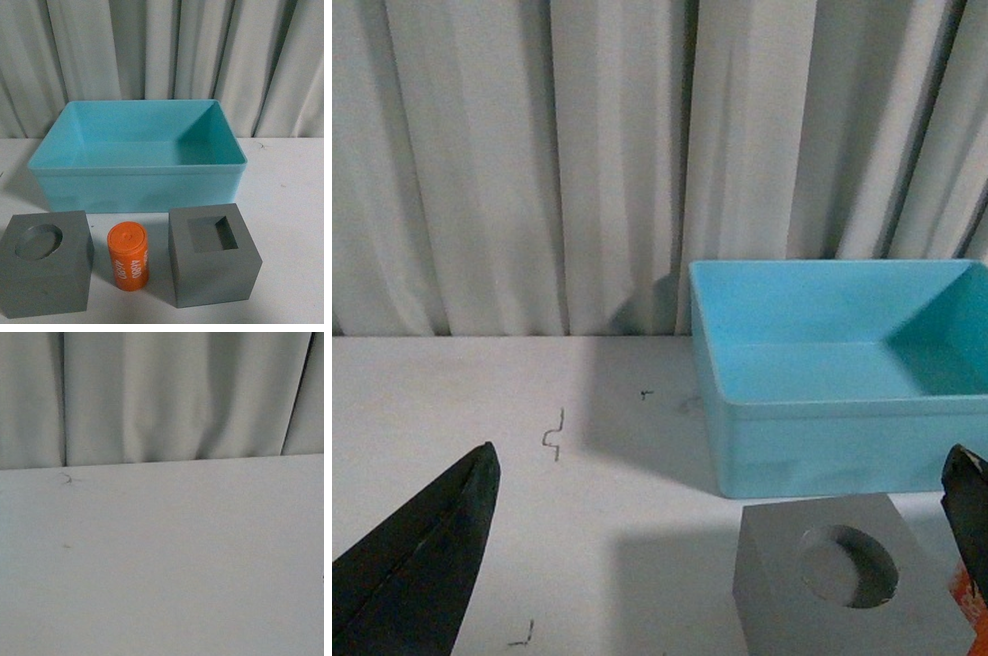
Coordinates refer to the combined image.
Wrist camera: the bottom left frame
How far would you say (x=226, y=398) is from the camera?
2.098 ft

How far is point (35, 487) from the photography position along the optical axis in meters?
0.597

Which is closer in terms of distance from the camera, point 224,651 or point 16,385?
point 224,651

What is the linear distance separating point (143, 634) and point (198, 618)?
0.056m

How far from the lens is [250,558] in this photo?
1.694 ft

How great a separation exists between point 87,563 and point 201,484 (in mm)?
219

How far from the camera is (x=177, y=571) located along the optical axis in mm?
491

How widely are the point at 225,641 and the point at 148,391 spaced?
34.4 cm

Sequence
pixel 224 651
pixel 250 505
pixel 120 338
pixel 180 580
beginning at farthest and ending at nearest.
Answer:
1. pixel 250 505
2. pixel 120 338
3. pixel 180 580
4. pixel 224 651

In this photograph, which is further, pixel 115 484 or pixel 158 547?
pixel 115 484

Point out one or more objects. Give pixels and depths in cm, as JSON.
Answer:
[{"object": "white tabletop", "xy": [181, 554], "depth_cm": 51.4}]

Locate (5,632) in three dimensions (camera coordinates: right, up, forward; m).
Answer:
(-0.144, -0.129, 0.403)

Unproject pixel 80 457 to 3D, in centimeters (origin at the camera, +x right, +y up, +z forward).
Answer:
(-11.9, 5.3, 64.4)

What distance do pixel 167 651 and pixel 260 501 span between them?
27.0 cm

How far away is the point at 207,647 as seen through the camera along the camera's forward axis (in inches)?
16.28

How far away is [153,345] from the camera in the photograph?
1.889 ft

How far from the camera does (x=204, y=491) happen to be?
2.031 feet

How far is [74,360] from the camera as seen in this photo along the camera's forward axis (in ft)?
1.782
